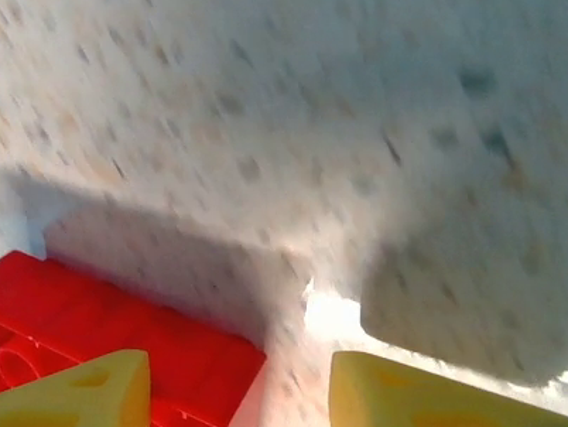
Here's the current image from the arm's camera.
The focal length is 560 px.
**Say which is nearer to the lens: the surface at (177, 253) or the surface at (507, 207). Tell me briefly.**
It's the surface at (507, 207).

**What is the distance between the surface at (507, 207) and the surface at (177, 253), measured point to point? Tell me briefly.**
About 6.1 centimetres apart.

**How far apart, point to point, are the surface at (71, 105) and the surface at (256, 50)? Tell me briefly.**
About 4.2 centimetres.

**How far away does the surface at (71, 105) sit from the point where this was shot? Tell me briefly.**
It's about 10.3 centimetres away.

